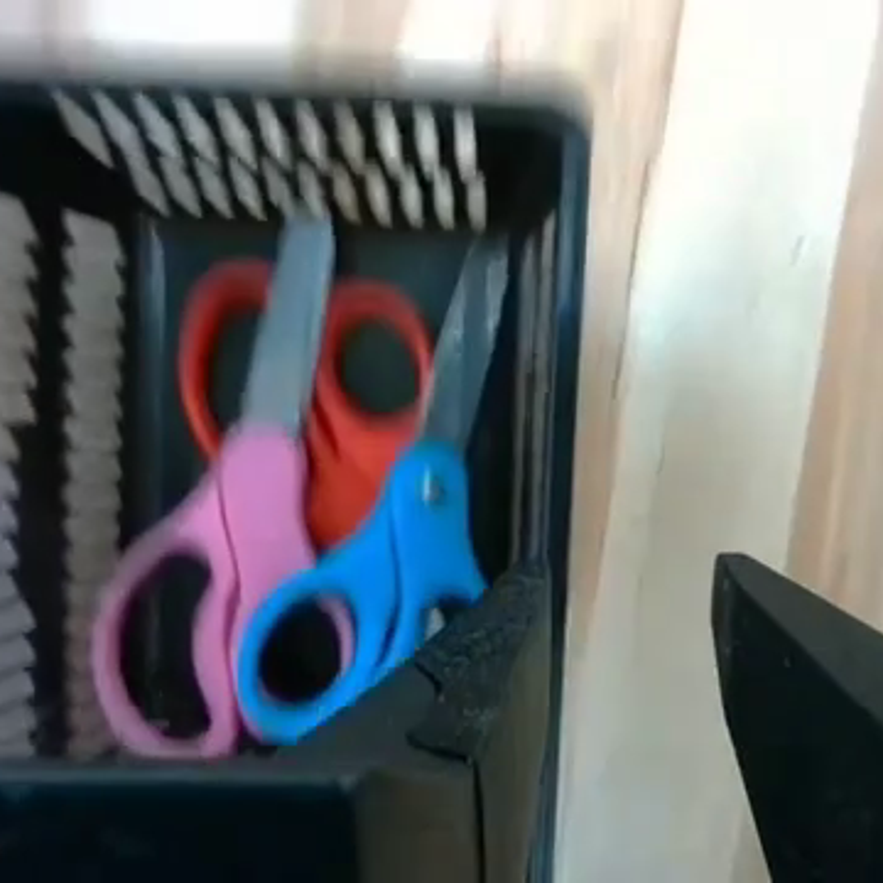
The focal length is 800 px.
- Trading the positions of the pink scissors @ column 239, row 523 and the blue scissors @ column 401, row 572, which of them, the blue scissors @ column 401, row 572 or the pink scissors @ column 239, row 523, moves to the right?
= the pink scissors
- Seen from the camera, which direction should I sweep my arm to get from the blue scissors @ column 401, row 572 over to the pink scissors @ column 239, row 523: left or right?
= left
- Would the centre of the photo get closer to the black basket @ column 79, row 170 if the black basket @ column 79, row 170 were nudged slightly leftward?
= no
- If a pan meant to centre the black basket @ column 79, row 170 went the wrong way, which edge of the view would the black basket @ column 79, row 170 drift toward, left or right?
= left
